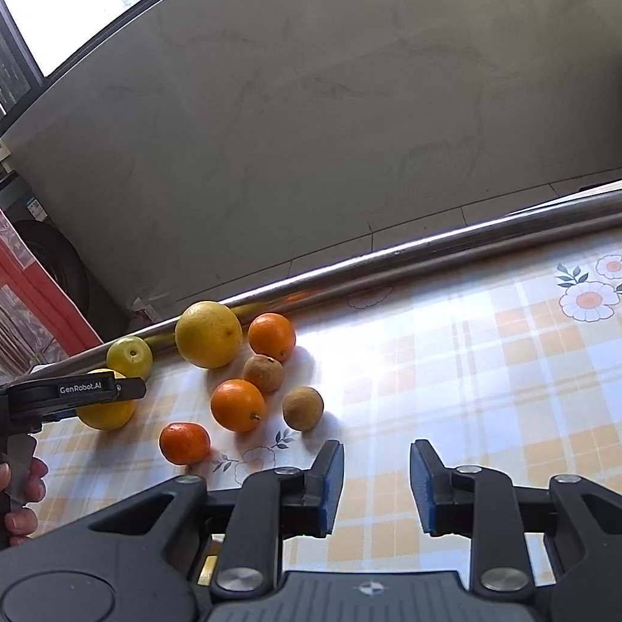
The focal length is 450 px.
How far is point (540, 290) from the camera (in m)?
0.29
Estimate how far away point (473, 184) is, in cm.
130.6
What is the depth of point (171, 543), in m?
0.06
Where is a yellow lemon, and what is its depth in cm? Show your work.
Position in the image: (209, 336)
Endpoints: (192, 363), (224, 305)
Span in the image = sqrt((224 - 192)^2 + (363 - 305)^2) = 66 px
Physical span ≈ 5.3 cm
Distance from the camera = focal length * physical span / span in the image = 450 * 5.3 / 66 = 36.1 cm
